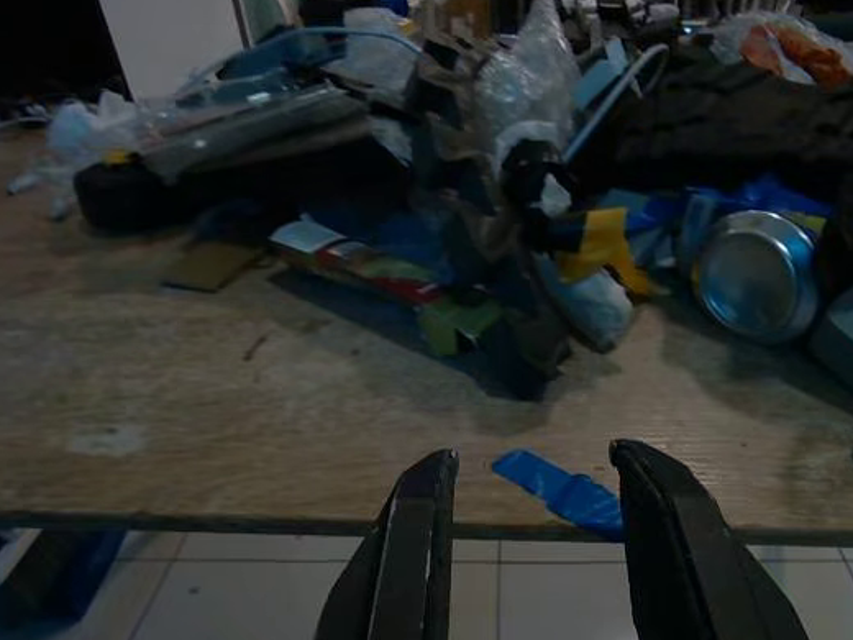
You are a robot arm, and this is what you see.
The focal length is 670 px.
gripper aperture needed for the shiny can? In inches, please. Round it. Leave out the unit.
2
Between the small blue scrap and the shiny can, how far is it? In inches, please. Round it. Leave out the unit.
6
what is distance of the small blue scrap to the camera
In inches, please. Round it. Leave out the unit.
10
